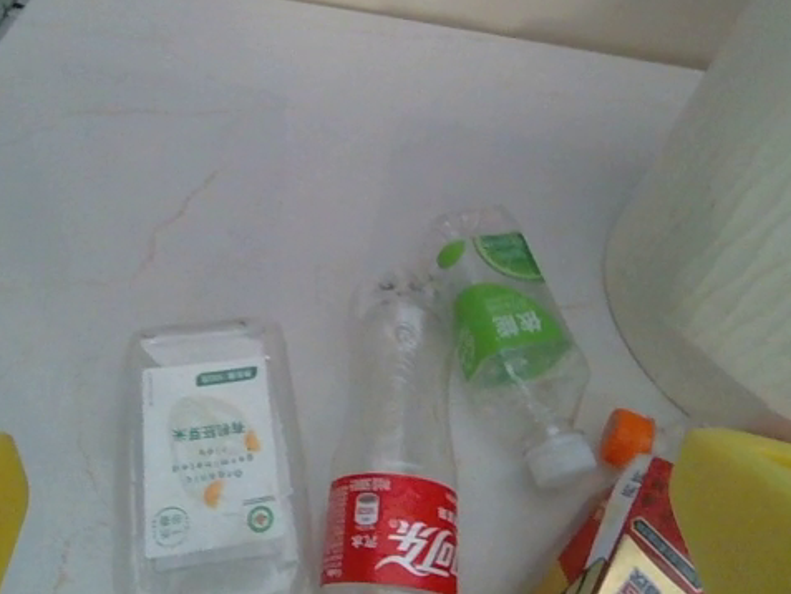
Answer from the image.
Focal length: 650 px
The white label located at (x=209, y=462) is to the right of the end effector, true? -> No
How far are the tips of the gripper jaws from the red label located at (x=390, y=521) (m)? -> 0.21 m
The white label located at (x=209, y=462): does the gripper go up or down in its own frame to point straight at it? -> Down
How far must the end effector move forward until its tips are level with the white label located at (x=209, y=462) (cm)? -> 15 cm
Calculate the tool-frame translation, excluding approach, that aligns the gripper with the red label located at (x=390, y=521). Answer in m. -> Right by 0.02 m and down by 0.17 m
